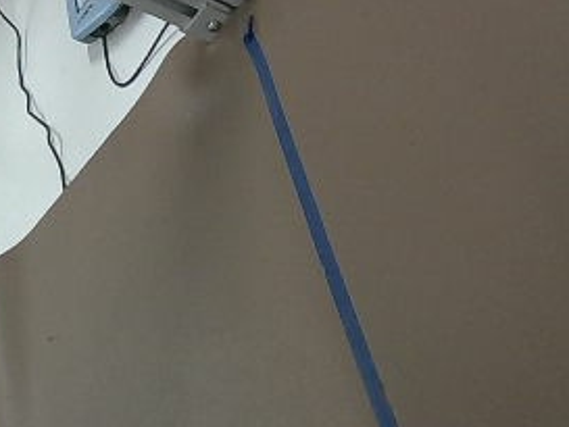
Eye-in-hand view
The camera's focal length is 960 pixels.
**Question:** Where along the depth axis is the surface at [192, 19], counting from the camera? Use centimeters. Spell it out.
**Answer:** sixty-three centimetres

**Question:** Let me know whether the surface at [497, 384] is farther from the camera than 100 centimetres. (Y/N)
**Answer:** N

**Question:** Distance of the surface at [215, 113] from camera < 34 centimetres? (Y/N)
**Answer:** N

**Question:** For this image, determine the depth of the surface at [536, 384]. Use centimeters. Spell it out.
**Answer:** forty centimetres

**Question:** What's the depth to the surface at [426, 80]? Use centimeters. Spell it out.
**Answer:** forty-nine centimetres

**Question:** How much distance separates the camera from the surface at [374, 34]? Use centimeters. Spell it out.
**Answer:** fifty-three centimetres

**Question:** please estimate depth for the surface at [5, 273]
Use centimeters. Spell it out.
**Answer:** eighty-one centimetres

